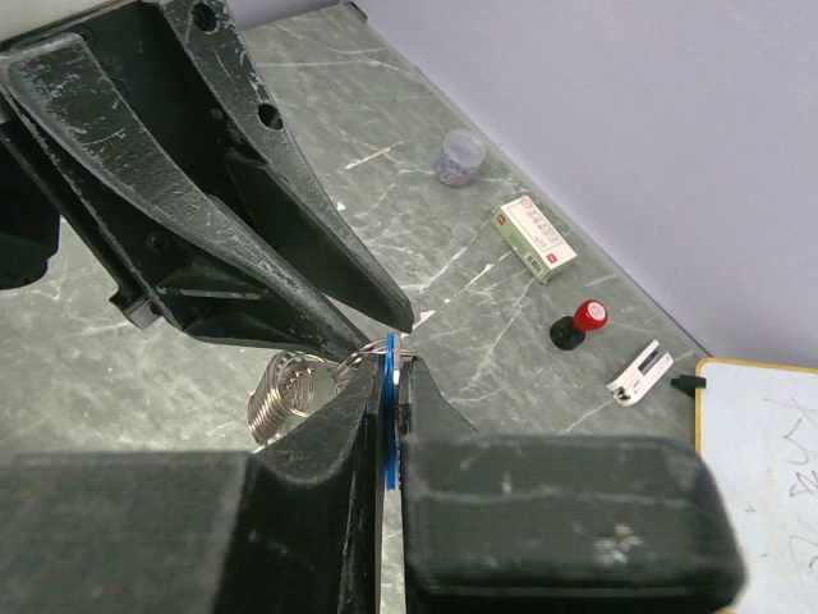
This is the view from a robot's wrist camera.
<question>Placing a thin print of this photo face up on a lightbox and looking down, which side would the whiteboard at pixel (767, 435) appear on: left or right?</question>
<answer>Right</answer>
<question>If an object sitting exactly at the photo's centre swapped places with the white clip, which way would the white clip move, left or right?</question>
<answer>Left</answer>
